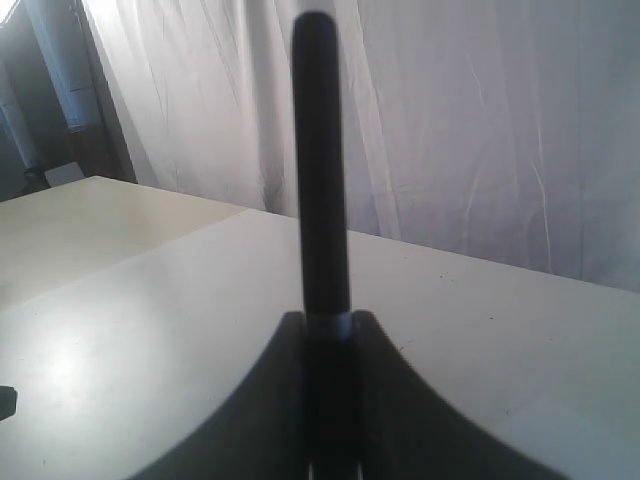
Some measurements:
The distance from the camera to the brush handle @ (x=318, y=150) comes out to 9 centimetres.
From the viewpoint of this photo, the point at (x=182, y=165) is 196 centimetres away.
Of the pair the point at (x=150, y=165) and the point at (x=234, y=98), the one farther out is the point at (x=150, y=165).
